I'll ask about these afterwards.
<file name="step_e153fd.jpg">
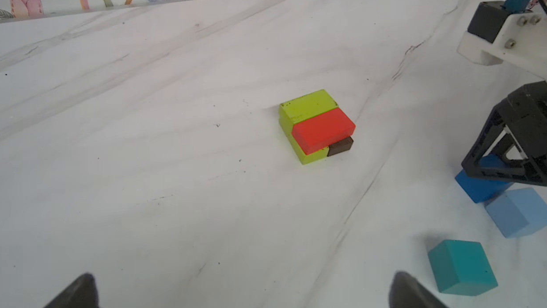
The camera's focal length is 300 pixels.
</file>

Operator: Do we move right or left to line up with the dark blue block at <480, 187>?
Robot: right
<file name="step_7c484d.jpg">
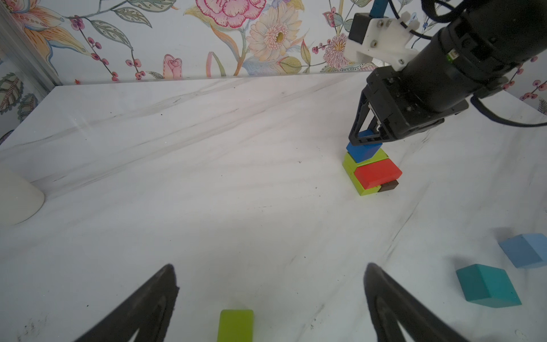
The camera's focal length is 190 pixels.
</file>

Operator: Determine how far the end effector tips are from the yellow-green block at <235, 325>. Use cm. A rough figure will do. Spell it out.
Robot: eleven centimetres
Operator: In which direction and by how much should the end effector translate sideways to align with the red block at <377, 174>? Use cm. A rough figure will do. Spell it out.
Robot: sixteen centimetres to the right
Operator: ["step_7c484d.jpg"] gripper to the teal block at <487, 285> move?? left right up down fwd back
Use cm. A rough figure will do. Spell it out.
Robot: twenty-two centimetres to the right, then ten centimetres down, then six centimetres forward
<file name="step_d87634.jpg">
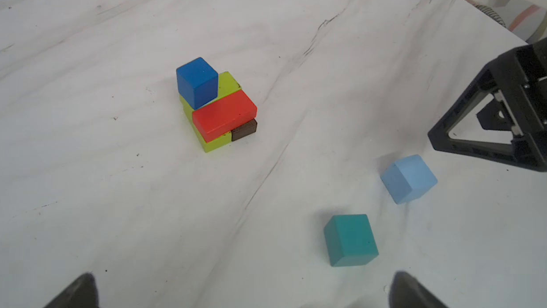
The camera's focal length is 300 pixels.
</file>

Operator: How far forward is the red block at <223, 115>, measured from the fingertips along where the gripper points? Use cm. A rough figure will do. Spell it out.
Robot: twenty-one centimetres
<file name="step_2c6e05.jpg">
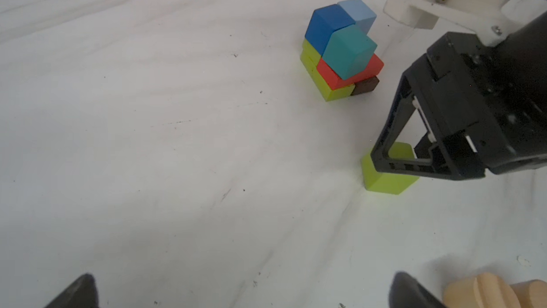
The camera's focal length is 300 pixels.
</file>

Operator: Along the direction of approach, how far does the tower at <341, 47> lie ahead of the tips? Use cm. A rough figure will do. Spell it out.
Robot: twenty centimetres
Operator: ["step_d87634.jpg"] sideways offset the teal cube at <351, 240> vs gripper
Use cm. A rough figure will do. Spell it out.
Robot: nine centimetres to the right
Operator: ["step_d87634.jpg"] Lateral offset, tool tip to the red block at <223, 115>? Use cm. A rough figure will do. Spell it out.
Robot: two centimetres to the left
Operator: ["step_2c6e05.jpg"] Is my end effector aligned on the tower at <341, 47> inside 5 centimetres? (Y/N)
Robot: N
